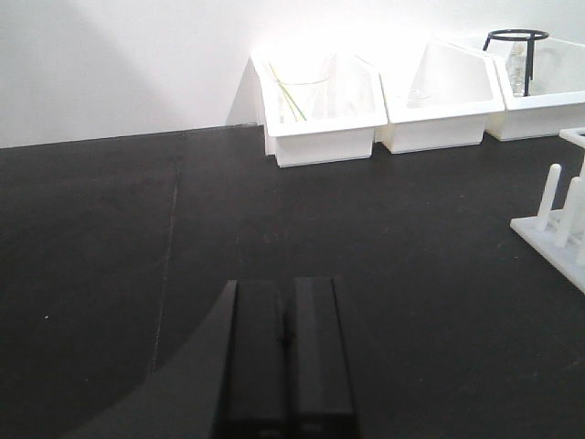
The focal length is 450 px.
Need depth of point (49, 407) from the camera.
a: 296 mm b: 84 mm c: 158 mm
a
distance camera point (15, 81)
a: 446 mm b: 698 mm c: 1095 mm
b
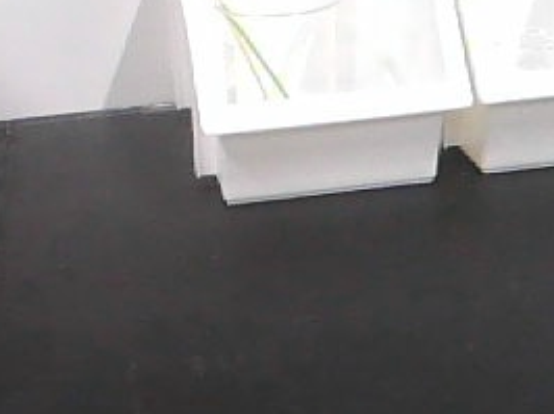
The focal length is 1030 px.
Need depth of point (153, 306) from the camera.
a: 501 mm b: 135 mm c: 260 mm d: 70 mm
a
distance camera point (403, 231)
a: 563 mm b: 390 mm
a
